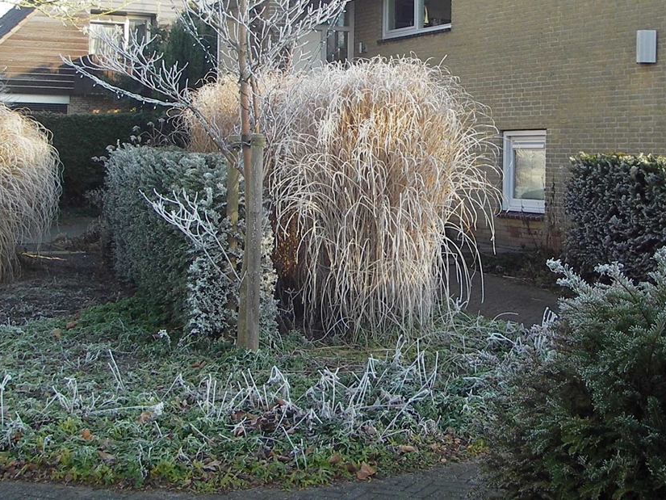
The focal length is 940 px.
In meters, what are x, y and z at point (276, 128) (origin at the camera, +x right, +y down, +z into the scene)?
(-0.45, -0.97, 7.55)

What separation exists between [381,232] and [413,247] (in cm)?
32

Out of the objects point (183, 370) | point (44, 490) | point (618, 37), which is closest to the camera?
point (44, 490)

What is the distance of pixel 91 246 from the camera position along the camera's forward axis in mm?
13712

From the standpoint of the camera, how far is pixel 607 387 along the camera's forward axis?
3060 millimetres

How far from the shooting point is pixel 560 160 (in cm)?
1310

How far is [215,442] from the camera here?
516 centimetres

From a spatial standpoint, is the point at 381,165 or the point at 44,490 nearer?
the point at 44,490

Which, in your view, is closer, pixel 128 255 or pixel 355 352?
pixel 355 352

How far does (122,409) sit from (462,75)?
10388mm

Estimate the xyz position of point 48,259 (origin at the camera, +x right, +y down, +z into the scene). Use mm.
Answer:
(-3561, 122, 11988)

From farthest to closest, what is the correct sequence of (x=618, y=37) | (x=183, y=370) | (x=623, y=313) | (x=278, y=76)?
(x=618, y=37) > (x=278, y=76) > (x=183, y=370) > (x=623, y=313)

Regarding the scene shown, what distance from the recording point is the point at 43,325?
26.9 feet

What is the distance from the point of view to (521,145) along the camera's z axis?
14.1 metres

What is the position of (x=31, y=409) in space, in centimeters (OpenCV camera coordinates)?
(-177, 94, 562)

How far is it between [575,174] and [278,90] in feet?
14.0

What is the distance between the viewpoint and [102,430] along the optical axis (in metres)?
5.38

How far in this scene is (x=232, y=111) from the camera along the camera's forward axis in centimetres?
873

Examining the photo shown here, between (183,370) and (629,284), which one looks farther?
(183,370)

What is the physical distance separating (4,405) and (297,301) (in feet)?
8.78

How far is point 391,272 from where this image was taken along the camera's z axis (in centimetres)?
731

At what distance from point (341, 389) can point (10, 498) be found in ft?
6.82

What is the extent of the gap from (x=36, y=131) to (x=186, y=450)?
7.03 meters
